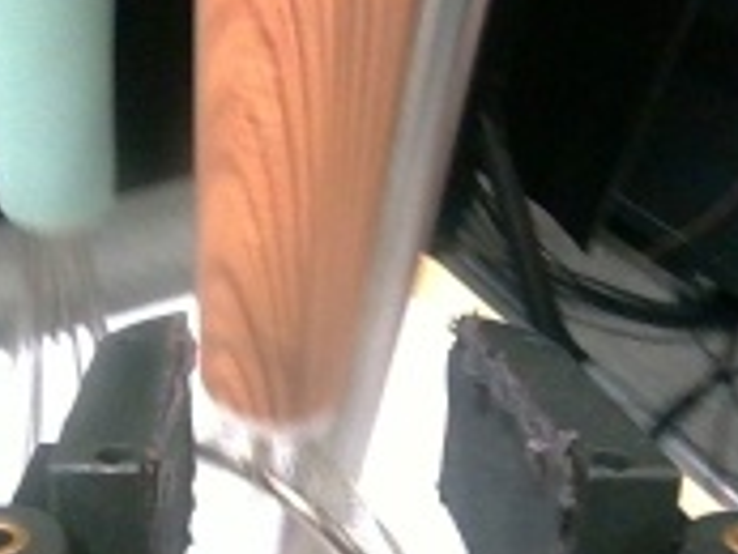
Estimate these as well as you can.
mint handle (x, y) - <40, 14>
